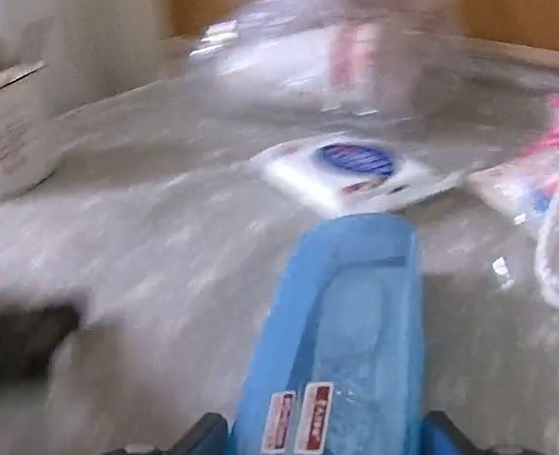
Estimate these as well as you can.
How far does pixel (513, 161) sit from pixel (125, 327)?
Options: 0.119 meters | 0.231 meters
0.231 meters
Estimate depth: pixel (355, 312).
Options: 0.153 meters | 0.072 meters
0.153 meters
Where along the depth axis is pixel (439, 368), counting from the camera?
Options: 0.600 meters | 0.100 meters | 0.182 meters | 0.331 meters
0.182 meters
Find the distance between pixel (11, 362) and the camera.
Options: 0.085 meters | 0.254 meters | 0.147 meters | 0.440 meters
0.147 meters
